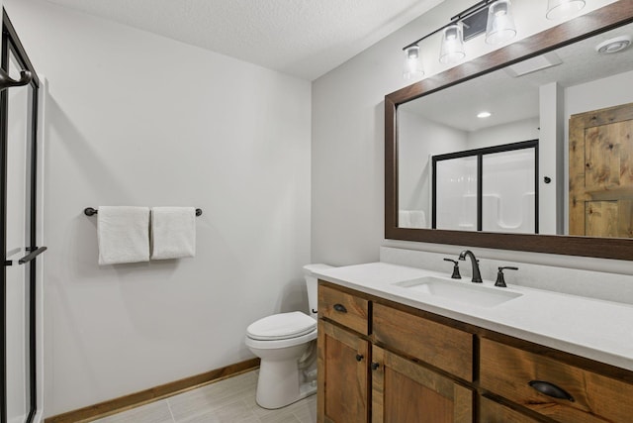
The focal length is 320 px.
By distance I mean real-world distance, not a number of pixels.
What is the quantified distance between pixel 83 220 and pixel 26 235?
1.09 feet

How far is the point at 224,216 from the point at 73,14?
56.7 inches

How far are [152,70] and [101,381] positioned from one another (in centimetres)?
192

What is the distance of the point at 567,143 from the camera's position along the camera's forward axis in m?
1.27

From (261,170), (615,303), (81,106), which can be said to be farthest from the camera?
(261,170)

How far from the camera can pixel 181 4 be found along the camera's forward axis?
68.7 inches

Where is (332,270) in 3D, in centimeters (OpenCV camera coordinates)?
(9, 32, 168)

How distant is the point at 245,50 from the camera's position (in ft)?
7.31

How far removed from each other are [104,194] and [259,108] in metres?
1.23

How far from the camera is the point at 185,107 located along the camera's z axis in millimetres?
2141

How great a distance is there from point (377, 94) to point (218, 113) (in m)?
1.13

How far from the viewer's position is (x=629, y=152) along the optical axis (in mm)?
1122

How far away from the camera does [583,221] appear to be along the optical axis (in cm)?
123

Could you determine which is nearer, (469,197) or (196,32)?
(469,197)

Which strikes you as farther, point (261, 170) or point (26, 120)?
point (261, 170)

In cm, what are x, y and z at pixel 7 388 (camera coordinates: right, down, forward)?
(-122, 70, 125)

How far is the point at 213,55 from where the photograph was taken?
7.38 ft

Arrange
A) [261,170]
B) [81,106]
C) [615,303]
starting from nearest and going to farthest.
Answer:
[615,303] → [81,106] → [261,170]

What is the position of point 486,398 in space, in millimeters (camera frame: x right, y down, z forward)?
(512, 565, 956)

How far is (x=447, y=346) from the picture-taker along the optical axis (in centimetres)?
106

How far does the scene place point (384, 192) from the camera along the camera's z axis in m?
2.07

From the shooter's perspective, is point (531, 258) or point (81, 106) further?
point (81, 106)

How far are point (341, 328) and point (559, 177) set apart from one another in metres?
1.13
